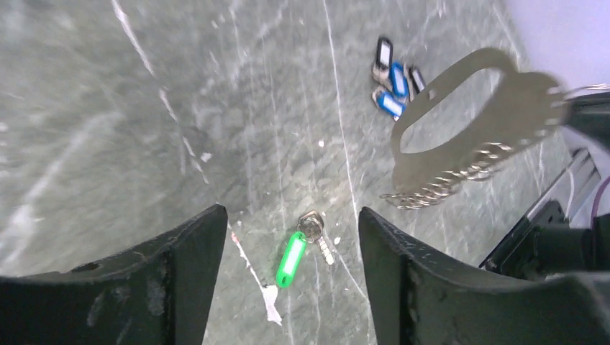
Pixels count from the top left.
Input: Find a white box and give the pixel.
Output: I'd need a view that shows the white box, and this one doesn't.
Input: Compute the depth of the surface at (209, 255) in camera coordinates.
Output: 4.8 in
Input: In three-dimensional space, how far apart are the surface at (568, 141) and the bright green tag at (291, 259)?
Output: 23.9 in
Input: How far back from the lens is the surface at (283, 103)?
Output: 11.6 in
